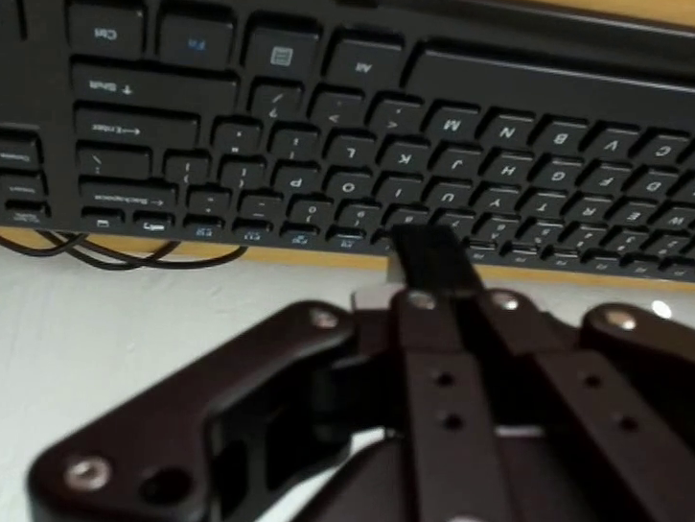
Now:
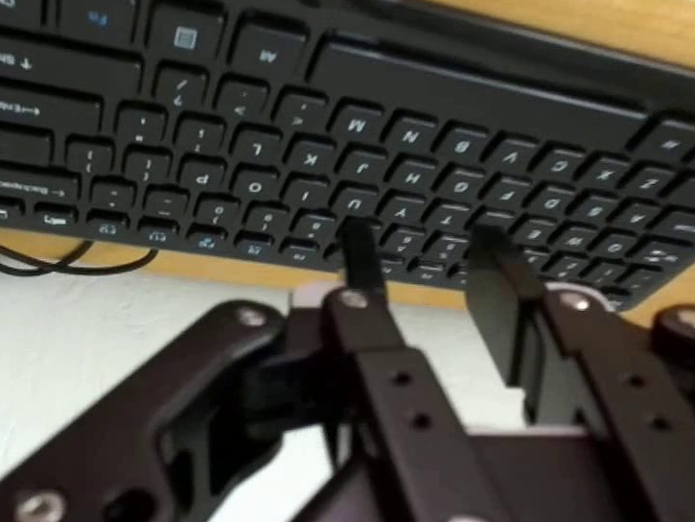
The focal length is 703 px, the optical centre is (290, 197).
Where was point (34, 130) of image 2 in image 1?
[133, 148]
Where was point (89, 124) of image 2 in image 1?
[186, 139]
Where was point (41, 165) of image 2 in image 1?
[141, 178]
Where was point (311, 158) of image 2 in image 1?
[404, 158]
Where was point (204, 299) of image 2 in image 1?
[289, 283]
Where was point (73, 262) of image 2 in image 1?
[163, 256]
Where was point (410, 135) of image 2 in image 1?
[507, 131]
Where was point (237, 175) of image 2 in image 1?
[330, 177]
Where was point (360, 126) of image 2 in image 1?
[456, 125]
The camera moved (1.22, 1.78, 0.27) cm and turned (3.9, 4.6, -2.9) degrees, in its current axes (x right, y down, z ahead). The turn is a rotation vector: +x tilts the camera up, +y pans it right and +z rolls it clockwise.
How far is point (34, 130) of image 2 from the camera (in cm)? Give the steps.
Match in image 1: (133, 148)
Lens distortion: small
Corrected for the turn = (133, 148) rotated by (-3.9, -4.6, 2.9) degrees = (75, 186)
Parallax in y = 186 - 130 = 56 px
Pixels from centre = 186 - 197 = -11 px
Depth = (focal length * move down - pixels from centre * move ahead) / parallax = (703 * 1.78 - (-11) * 0.27) / 56 = (1251.34 - (-2.97)) / 56 = 1254.31 / 56 = 22.4 cm
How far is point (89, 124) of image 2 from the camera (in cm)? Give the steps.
Match in image 1: (186, 139)
Lens distortion: small
Corrected for the turn = (186, 139) rotated by (-3.9, -4.6, 2.9) degrees = (130, 180)
Parallax in y = 180 - 124 = 56 px
Pixels from centre = 180 - 197 = -17 px
Depth = (focal length * move down - pixels from centre * move ahead) / parallax = (703 * 1.78 - (-17) * 0.27) / 56 = (1251.34 - (-4.59)) / 56 = 1255.93 / 56 = 22.4 cm
